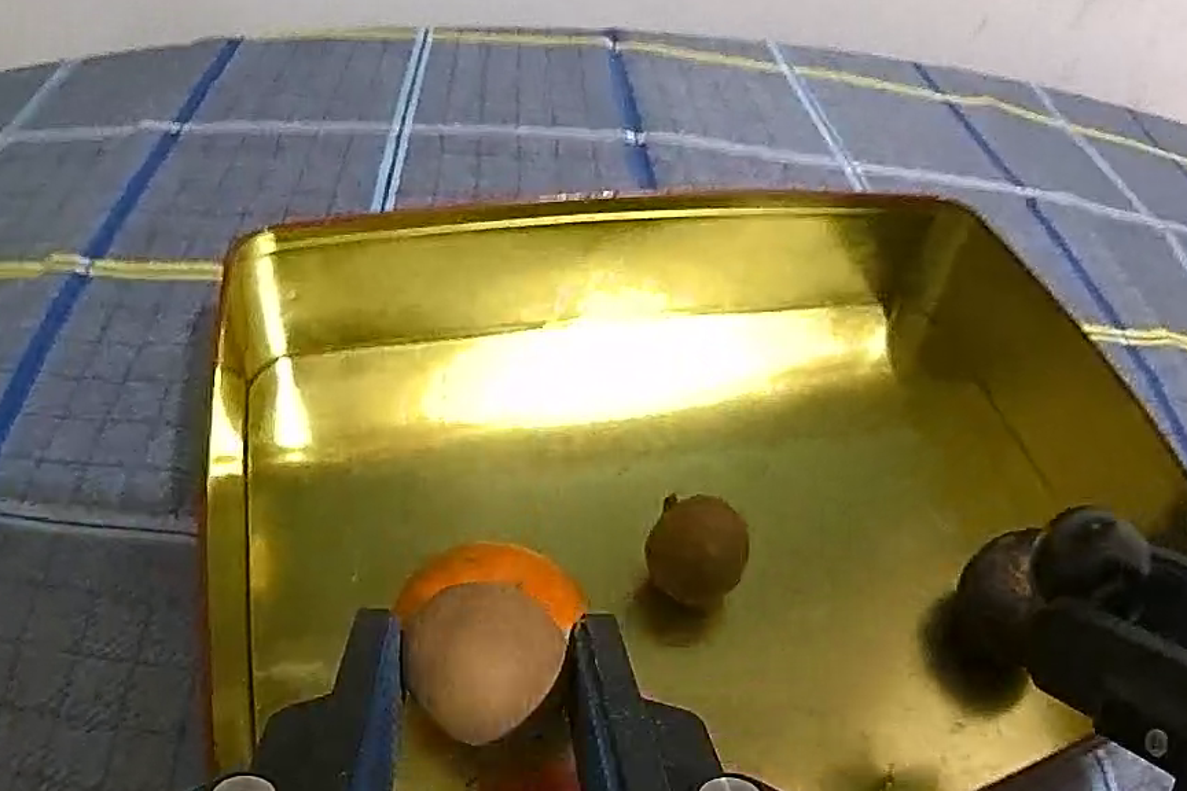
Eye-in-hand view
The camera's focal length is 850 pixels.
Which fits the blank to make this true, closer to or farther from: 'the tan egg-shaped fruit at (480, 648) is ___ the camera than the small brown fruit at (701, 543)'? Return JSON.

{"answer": "closer to"}

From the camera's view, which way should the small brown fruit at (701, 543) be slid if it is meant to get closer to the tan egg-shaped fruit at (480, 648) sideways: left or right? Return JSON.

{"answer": "left"}

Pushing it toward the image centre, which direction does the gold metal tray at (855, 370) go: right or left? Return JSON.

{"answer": "left"}

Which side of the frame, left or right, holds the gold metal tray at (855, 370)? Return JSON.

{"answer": "right"}

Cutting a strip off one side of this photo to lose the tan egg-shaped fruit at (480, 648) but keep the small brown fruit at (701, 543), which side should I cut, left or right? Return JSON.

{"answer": "left"}

